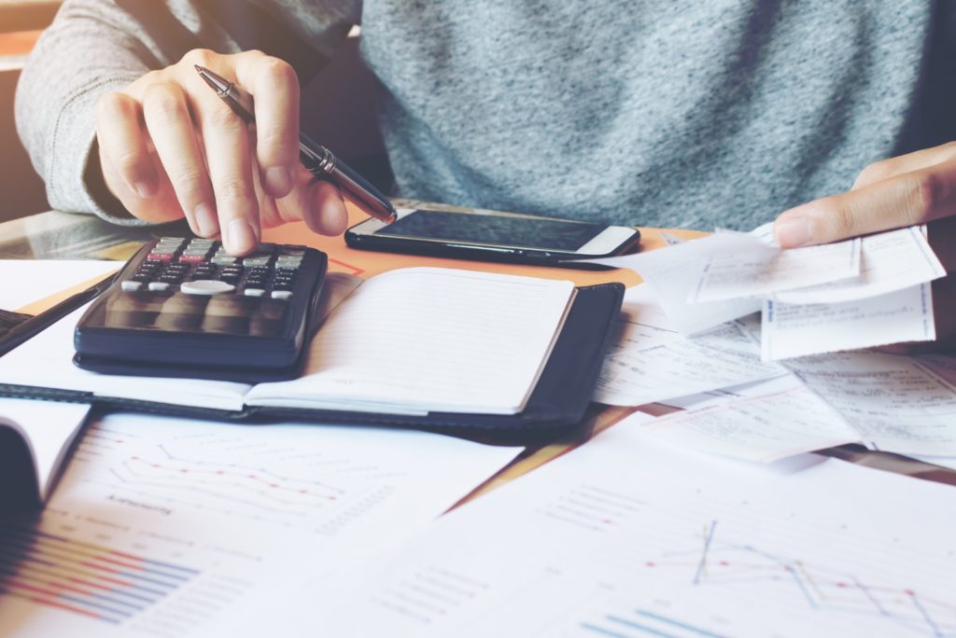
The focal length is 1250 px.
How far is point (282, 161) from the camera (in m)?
0.55
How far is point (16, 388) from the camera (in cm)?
45.0
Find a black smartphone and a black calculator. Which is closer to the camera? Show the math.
Black smartphone: pixel (491, 237), depth: about 62.5 cm
Black calculator: pixel (205, 313), depth: about 46.2 cm
Compare the depths: 46.2 < 62.5
Answer: black calculator
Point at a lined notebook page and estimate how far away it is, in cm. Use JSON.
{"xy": [429, 345], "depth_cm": 47.0}
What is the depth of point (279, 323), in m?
0.46
